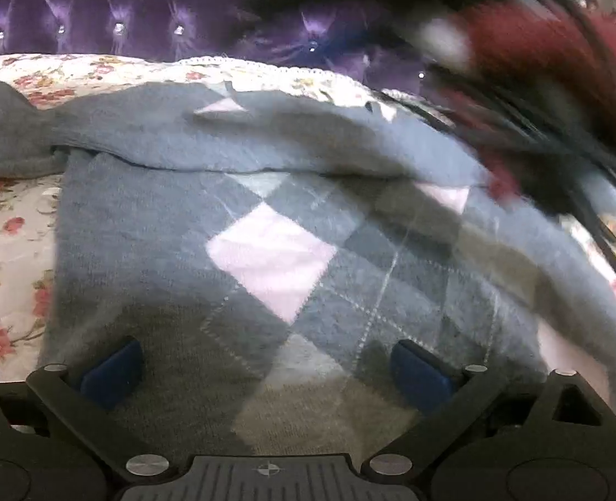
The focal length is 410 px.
Q: What's the distance between the small grey argyle sweater at <272, 245> and pixel <175, 91>? Give it in centimetres. Reply in plain English.
A: Pixel <175, 91> lies at a distance from the small grey argyle sweater at <272, 245> of about 24.4 cm.
Q: Report the depth value at the small grey argyle sweater at <272, 245>. Give it in centimetres. Reply in plain English.
A: Measured from the camera, the small grey argyle sweater at <272, 245> is 19.4 cm away.
Q: Quick one: depth of pixel <541, 403>? Give it in centimetres. Reply in plain English.
A: In camera coordinates, pixel <541, 403> has a depth of 7.6 cm.
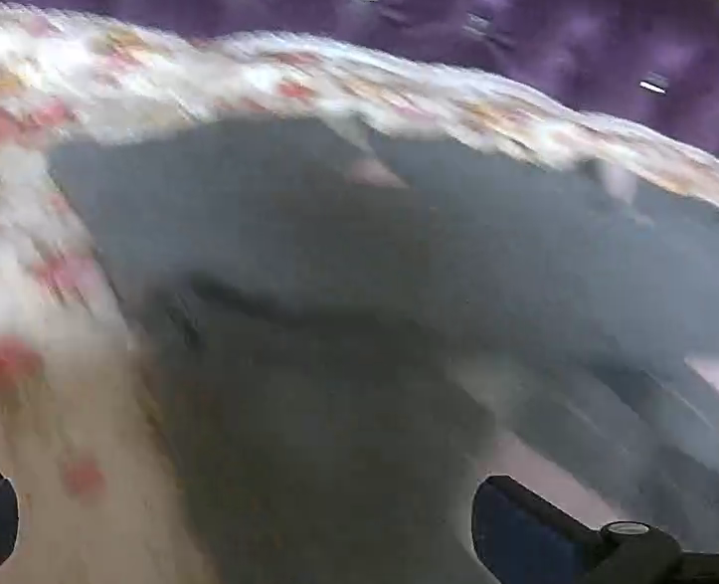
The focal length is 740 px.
Q: What's the distance between pixel <450, 55> and the flat grey knit garment at <453, 327>? Give it in centimetres. Reply in plain English.
A: The flat grey knit garment at <453, 327> lies at a distance from pixel <450, 55> of about 34.3 cm.
Q: Report the depth value at pixel <450, 240>. Give it in centimetres. Reply in plain English.
A: Measured from the camera, pixel <450, 240> is 34.0 cm away.
Q: Quick one: depth of the flat grey knit garment at <453, 327>? Give it in centimetres. Reply in plain English.
A: In camera coordinates, the flat grey knit garment at <453, 327> has a depth of 28.6 cm.
